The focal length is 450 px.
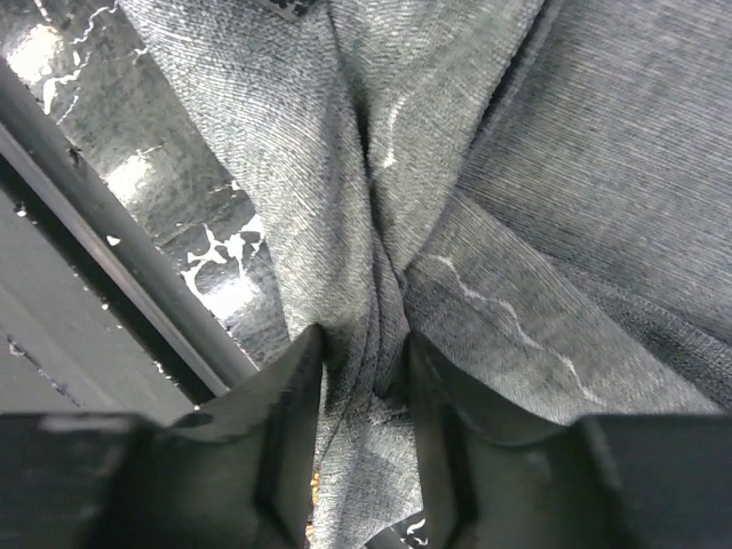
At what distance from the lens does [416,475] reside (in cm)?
16.1

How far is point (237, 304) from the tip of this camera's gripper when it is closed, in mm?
59

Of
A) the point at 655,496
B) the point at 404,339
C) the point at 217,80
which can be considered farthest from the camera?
the point at 404,339

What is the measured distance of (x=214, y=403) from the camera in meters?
0.086

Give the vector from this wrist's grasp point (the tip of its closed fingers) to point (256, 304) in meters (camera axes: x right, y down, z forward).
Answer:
(-0.043, -0.009, 0.026)

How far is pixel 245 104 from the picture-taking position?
117 mm

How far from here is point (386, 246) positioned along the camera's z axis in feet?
0.439

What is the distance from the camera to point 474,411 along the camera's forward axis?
0.262 feet

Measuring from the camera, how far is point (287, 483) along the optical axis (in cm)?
7.3

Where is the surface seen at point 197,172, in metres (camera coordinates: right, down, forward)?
(-0.061, -0.038, 0.156)

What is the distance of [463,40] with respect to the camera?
0.110m

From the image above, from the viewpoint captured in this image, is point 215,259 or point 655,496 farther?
point 215,259

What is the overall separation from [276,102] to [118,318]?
0.438 feet

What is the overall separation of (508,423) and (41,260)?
0.669ft

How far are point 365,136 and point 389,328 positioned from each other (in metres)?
0.057

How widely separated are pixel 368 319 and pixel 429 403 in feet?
0.162

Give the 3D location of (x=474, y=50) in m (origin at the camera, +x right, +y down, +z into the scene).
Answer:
(0.025, -0.056, 0.109)

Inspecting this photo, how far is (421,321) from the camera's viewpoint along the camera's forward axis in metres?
0.146

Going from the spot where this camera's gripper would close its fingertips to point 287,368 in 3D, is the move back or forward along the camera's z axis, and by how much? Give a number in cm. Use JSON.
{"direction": "back", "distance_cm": 4.5}

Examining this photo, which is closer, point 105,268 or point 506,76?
point 506,76

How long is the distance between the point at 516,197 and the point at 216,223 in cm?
10.4

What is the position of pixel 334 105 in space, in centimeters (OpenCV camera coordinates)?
(-1.0, -4.6, 11.8)

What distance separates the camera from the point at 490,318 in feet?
0.462

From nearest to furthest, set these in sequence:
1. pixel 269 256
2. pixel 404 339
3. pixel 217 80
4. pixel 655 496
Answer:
pixel 655 496
pixel 217 80
pixel 404 339
pixel 269 256

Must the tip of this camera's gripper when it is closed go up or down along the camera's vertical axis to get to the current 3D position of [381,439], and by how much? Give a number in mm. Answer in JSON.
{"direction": "down", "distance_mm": 34}

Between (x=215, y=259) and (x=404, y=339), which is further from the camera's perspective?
(x=215, y=259)
